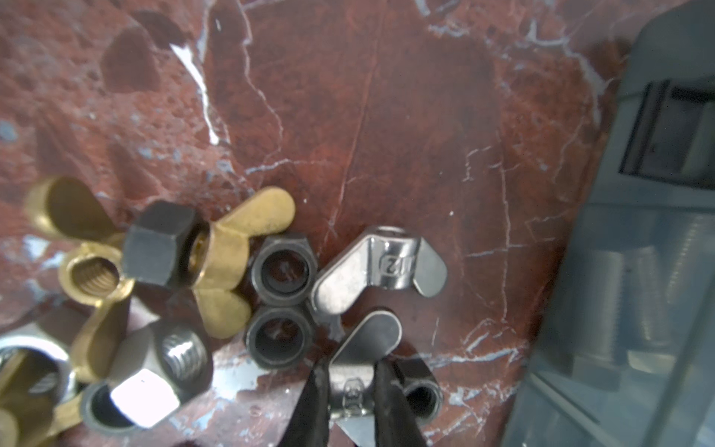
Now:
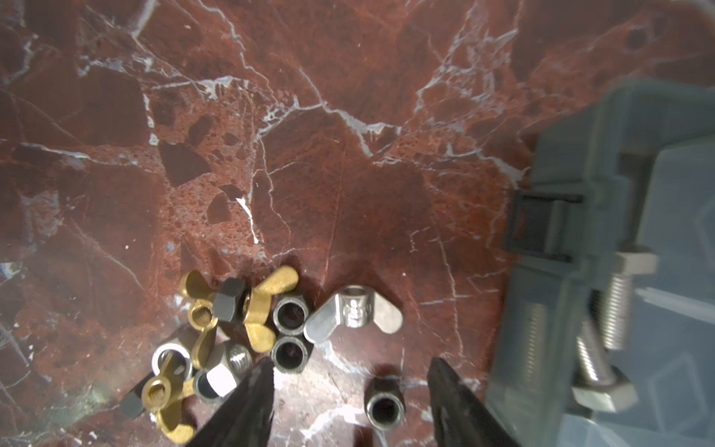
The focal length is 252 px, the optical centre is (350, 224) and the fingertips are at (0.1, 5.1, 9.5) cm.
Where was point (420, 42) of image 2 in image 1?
out of view
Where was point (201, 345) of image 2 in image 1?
[95, 334]
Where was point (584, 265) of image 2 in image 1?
out of view
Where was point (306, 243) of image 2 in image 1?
[309, 153]
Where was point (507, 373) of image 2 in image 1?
[572, 338]
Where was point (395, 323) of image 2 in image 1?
[437, 282]
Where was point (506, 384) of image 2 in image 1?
[570, 350]
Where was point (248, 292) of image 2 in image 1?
[202, 230]
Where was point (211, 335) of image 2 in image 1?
[119, 313]
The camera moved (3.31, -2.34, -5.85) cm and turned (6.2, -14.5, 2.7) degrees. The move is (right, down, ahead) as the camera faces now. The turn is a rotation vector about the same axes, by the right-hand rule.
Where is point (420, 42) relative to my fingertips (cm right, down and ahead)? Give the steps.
Match in image 1: out of view, so can't triangulate
Depth by eye ~ 13.8 cm
Right of the camera ~ 3.8 cm
Down from the camera ~ -9.3 cm
From the fingertips = (right, down, depth) - fingertips = (3.8, -9.3, 13.8) - (0.1, 5.1, 9.5) = (3.7, -14.4, 4.3) cm
Is that point where the fingertips would close? no
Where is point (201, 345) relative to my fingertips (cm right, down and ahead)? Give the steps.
Match in image 1: (95, 334)
Lens distortion: small
With the camera's turn undone = (95, 334) rotated by (-6.2, 14.5, -2.7) degrees = (196, 353)
Shift in y = 353 - 345 = 8 px, too small to triangulate
Depth by eye ~ 13.4 cm
Right of the camera ~ -8.0 cm
Down from the camera ~ 6.0 cm
From the fingertips = (right, down, depth) - fingertips = (-8.0, 6.0, 13.4) - (0.1, 5.1, 9.5) = (-8.1, 0.9, 3.9) cm
Is that point where the fingertips would close? no
